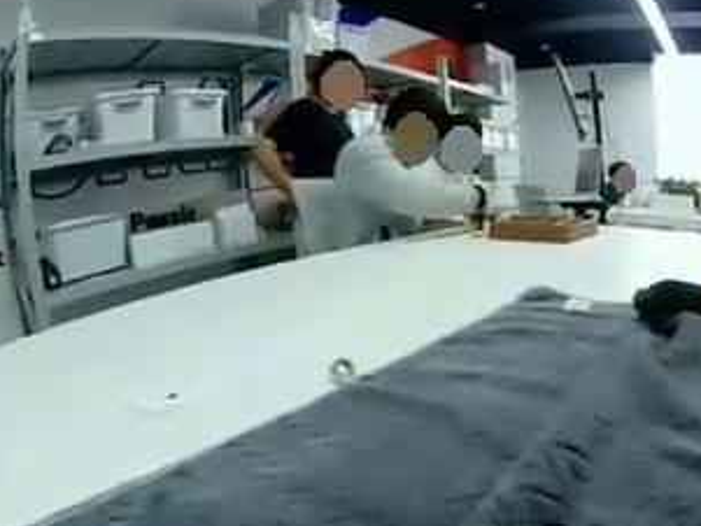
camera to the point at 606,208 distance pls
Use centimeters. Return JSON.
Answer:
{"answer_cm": 206.7}
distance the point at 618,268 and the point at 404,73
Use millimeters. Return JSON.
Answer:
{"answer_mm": 3035}
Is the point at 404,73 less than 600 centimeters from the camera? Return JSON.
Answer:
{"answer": true}
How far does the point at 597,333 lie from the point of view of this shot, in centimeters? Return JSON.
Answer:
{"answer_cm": 46.1}
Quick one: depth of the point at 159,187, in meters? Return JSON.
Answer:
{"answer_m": 2.776}
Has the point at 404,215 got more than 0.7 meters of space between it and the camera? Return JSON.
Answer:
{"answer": true}
